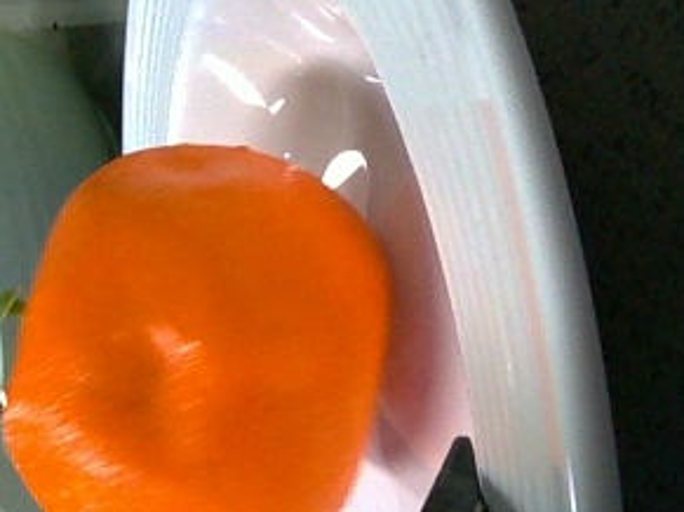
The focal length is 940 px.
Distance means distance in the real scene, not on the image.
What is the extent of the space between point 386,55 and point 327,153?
0.081m

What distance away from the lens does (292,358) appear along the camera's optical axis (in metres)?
0.137

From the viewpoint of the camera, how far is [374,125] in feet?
0.533

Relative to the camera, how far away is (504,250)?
0.237 feet

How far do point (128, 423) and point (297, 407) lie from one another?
0.024 meters

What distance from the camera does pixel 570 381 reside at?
0.215ft

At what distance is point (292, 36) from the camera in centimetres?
17.1

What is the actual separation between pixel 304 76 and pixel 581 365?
4.76 inches

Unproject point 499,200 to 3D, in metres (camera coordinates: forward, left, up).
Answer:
(0.071, -0.012, 0.004)

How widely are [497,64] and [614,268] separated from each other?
0.077 metres

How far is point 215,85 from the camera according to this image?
0.661 ft

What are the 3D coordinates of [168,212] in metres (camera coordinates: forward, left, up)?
(0.142, 0.026, 0.007)

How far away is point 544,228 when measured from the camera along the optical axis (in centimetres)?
6.6

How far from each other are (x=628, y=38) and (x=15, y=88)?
0.713 ft

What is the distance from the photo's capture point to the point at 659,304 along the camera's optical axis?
13.1cm

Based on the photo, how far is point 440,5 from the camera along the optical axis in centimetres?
7.6

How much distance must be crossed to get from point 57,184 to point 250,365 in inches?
6.88

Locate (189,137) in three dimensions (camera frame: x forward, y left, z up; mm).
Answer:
(217, 34, 27)
